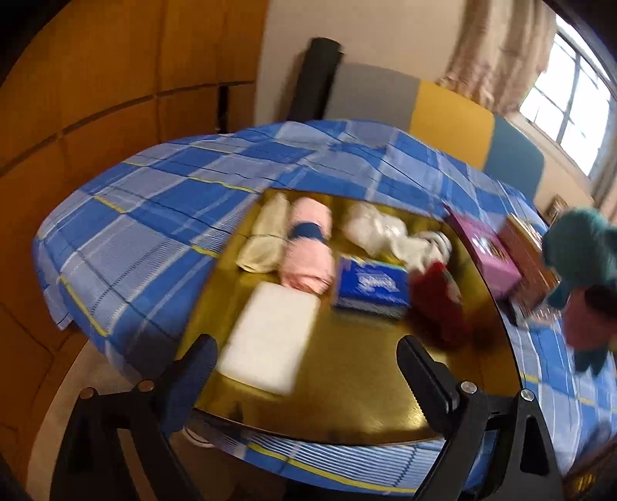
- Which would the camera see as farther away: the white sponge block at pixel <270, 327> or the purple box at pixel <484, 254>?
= purple box
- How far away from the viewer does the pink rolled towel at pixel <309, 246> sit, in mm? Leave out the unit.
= 236
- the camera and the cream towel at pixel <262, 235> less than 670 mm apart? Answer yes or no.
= Yes.
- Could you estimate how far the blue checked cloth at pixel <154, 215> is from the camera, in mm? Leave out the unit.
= 315
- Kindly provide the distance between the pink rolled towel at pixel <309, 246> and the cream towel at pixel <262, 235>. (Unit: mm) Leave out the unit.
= 65
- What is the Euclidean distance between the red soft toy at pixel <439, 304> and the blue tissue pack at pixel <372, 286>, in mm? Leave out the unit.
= 74
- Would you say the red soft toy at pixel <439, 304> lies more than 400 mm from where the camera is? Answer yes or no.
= No.
